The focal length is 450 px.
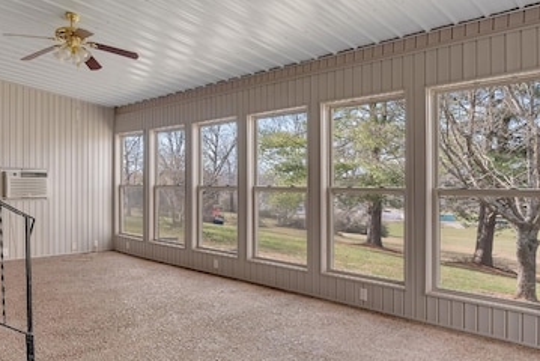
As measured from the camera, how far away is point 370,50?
4716mm

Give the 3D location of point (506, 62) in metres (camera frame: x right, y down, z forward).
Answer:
(1.88, -0.96, 3.97)

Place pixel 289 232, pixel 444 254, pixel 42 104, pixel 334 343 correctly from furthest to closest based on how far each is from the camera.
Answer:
pixel 42 104, pixel 289 232, pixel 444 254, pixel 334 343

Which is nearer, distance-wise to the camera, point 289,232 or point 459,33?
point 459,33

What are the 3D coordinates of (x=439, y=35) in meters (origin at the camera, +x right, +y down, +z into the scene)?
(1.48, -1.29, 4.28)

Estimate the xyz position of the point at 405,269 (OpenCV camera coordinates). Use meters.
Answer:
(1.26, 0.86, 4.48)

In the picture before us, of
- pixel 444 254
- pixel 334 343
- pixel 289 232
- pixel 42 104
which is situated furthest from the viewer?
pixel 42 104

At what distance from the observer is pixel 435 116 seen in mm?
4402

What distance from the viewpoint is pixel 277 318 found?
14.1ft

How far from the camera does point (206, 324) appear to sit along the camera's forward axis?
13.1 ft

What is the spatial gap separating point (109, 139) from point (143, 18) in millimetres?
4309

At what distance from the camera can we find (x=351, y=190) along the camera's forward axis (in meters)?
4.94

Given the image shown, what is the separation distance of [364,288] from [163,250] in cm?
342

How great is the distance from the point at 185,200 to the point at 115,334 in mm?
3193

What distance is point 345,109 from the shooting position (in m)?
5.07

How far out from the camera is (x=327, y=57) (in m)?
5.05

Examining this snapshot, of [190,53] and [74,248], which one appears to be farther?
[74,248]

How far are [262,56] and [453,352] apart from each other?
11.1ft

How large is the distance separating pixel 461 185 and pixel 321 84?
70.8 inches

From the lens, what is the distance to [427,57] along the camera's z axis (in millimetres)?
4364

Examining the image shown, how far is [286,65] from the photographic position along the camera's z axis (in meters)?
5.38

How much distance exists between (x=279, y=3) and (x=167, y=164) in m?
3.97

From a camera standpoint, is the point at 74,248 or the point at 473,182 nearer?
the point at 473,182
